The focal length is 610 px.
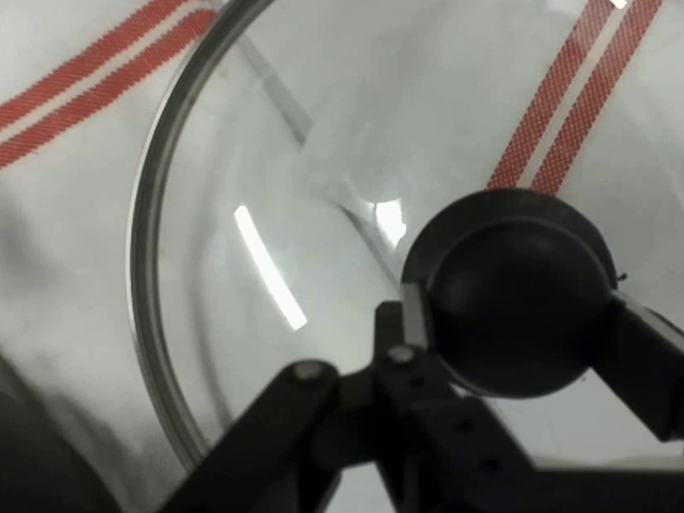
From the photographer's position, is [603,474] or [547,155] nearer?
[603,474]

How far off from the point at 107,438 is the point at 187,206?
101 mm

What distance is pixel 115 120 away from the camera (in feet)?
0.854

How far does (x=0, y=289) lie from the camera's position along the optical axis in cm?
26.7

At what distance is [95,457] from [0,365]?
0.055 meters

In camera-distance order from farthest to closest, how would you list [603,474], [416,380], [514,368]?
1. [514,368]
2. [416,380]
3. [603,474]

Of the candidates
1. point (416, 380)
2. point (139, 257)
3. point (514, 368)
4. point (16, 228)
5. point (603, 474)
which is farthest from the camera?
point (16, 228)

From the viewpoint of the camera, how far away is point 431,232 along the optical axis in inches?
6.50

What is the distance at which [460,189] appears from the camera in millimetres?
236

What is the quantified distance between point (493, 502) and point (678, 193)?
19.1 centimetres

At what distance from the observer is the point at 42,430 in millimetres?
247

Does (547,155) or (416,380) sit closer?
(416,380)

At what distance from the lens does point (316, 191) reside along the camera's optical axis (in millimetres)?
246

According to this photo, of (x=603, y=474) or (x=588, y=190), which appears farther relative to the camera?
(x=588, y=190)

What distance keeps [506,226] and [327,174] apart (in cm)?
10.8

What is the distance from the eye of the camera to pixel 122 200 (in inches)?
10.22

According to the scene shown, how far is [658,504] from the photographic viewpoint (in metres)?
0.085

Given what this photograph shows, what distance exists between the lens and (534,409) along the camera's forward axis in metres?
0.231

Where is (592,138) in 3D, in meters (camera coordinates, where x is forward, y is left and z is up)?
(0.229, -0.098, 0.046)

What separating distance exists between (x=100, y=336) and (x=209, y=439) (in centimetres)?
6.3

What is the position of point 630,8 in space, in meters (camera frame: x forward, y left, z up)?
(0.227, -0.113, 0.097)

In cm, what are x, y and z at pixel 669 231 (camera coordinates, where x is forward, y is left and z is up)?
(22.4, -12.7, 1.0)

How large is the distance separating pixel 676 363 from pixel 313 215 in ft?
0.509
